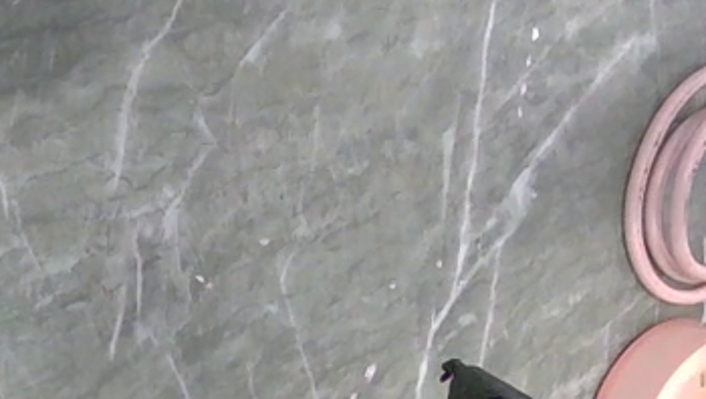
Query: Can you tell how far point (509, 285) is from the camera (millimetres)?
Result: That's 370 mm.
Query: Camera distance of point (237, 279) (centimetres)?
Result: Maybe 29.7 cm.
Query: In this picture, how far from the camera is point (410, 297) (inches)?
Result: Estimated at 13.4 in.
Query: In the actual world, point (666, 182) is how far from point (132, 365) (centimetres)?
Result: About 24.9 cm apart.
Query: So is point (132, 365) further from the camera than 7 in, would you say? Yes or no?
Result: Yes
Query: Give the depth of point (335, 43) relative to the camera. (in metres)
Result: Point (335, 43) sits about 0.306 m away.
